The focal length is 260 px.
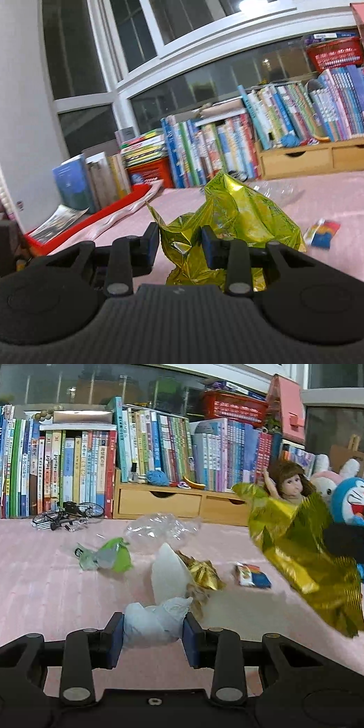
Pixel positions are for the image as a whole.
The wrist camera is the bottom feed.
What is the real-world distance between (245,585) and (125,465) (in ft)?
1.533

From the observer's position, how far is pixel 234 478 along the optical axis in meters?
0.796

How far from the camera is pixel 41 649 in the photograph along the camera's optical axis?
0.254ft

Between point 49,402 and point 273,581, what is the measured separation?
2.944 feet

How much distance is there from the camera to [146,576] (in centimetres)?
38.7

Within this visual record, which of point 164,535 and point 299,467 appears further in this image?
point 299,467

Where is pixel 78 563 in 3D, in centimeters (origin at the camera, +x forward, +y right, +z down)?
(38.5, -16.2, 2.8)

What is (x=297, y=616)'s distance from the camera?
1.126 feet

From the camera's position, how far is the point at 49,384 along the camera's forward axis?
70.5 cm

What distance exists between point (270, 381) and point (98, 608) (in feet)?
3.079

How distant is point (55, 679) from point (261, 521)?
8.79 inches

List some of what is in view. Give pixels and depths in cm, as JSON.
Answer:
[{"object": "crumpled white tissue wad", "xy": [154, 622], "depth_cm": 13.0}, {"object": "small colourful packet", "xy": [252, 575], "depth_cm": 41.3}, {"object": "small gold wrapper", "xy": [203, 573], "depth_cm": 37.6}, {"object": "doll", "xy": [290, 483], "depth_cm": 69.1}, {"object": "green wrapper", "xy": [107, 557], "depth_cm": 32.4}]

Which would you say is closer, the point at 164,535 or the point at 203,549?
the point at 164,535

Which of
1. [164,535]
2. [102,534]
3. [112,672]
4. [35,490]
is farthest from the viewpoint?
[35,490]

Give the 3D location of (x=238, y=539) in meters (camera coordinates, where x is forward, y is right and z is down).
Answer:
(0.635, 0.140, -0.016)

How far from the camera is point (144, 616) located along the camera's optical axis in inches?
5.16

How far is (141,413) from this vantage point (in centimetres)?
66.2

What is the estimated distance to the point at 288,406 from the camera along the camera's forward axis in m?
0.760
